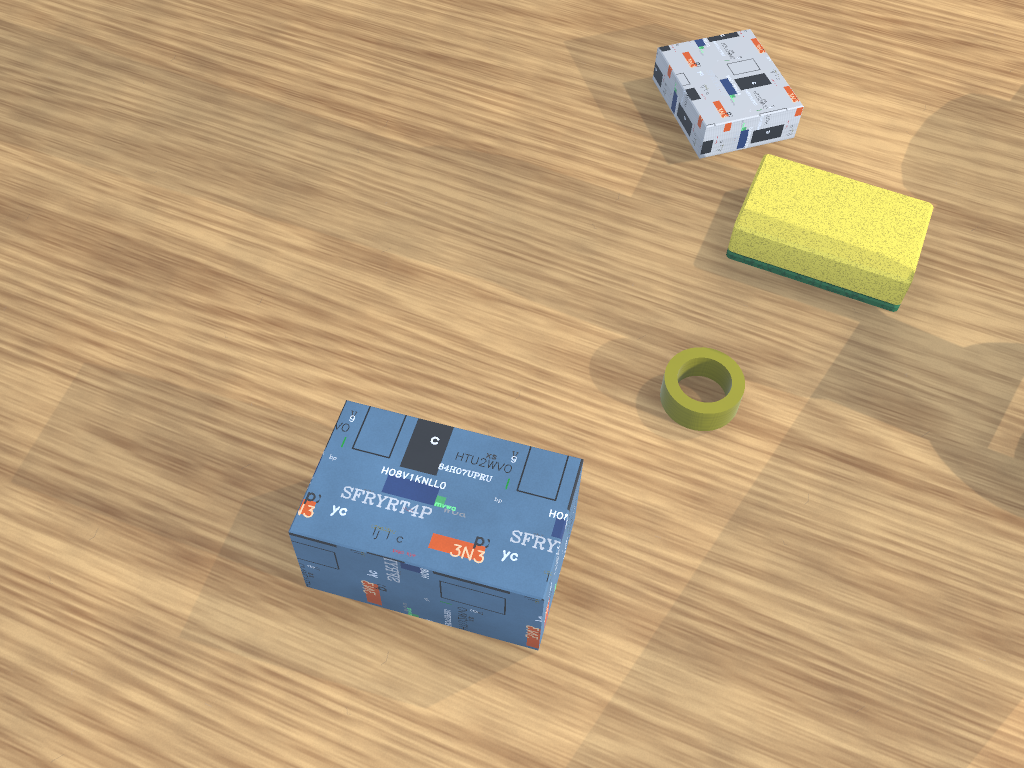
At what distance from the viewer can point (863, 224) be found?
688 millimetres

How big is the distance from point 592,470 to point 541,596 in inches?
5.08

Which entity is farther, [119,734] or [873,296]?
[873,296]

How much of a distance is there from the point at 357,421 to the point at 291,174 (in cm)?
26.1

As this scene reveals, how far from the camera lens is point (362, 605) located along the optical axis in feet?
1.869

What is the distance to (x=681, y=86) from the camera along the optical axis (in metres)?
0.761

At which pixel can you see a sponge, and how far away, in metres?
(830,232), 0.683 metres

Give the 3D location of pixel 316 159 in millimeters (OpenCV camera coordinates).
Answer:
(-136, -157, 754)

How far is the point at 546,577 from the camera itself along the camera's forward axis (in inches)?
20.05

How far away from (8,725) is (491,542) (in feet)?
0.836

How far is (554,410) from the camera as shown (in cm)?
64.1

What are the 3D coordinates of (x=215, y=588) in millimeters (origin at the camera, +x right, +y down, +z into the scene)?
(-157, 108, 573)

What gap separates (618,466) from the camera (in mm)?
620

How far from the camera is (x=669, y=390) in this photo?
2.059 ft

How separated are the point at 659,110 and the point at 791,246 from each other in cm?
17.3

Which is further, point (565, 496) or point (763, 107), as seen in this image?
point (763, 107)

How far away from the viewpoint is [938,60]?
82.8 cm

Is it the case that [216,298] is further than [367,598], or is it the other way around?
[216,298]
